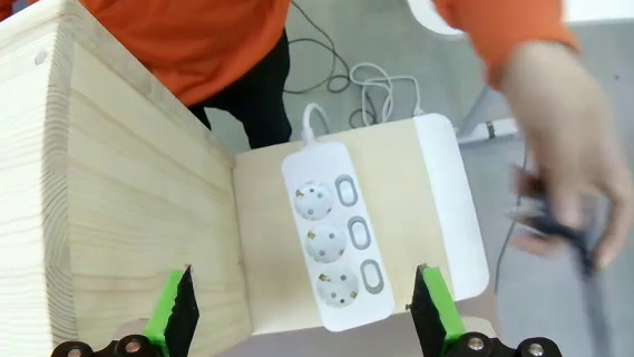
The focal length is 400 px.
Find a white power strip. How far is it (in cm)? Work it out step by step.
Pixel: (341, 251)
Opposite edges: (307, 145), (362, 323)
Span in pixels = sqrt((362 - 307)^2 + (323 - 145)^2) = 186 px
Actual span: about 17.7 cm
Distance = focal length * actual span / span in pixels = 400 * 17.7 / 186 = 38.1 cm
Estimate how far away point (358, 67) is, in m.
1.496
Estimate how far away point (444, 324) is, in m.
0.098
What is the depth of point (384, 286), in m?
0.347
